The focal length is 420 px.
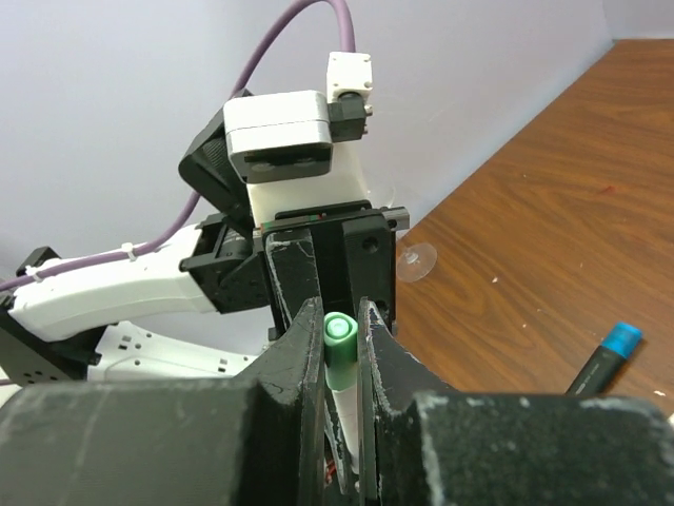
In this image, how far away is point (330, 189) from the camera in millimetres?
202

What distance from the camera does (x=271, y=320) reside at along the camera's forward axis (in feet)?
2.634

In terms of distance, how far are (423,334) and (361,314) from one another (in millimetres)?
490

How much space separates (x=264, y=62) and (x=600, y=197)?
1.654ft

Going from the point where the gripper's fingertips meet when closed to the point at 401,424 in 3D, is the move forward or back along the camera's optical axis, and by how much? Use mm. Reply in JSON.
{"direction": "back", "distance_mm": 109}

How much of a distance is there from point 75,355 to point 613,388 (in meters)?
0.524

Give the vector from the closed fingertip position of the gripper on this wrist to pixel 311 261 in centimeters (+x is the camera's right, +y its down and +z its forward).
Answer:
(-1.4, -1.7, 4.3)

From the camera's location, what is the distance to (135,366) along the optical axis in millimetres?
419

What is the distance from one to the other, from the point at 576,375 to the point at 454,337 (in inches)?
6.27

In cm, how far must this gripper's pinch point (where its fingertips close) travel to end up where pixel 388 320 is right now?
6.1

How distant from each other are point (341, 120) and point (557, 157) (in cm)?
58.9

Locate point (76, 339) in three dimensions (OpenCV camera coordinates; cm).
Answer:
(-25.5, 7.6, 38.8)

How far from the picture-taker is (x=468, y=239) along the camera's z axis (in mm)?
654

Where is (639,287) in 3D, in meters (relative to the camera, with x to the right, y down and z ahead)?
(0.323, 0.030, 0.449)

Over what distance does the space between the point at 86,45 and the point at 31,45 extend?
0.195ft

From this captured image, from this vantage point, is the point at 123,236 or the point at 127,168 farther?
the point at 123,236

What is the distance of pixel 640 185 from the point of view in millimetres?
524

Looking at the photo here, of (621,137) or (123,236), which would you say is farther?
(123,236)

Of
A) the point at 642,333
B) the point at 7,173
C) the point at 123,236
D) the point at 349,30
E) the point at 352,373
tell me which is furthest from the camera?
the point at 123,236

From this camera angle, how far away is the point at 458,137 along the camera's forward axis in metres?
0.748

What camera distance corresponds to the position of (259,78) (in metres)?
0.604

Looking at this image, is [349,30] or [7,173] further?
[7,173]

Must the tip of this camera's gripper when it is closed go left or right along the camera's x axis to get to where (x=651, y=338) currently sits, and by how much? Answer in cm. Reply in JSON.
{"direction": "right", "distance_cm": 30.9}

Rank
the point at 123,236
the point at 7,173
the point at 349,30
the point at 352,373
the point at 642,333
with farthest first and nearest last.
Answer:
the point at 123,236, the point at 7,173, the point at 642,333, the point at 349,30, the point at 352,373

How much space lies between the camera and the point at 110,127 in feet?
1.866

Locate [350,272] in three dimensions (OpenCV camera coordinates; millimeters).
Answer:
(2, 6, 197)

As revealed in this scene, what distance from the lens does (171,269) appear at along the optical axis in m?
0.313
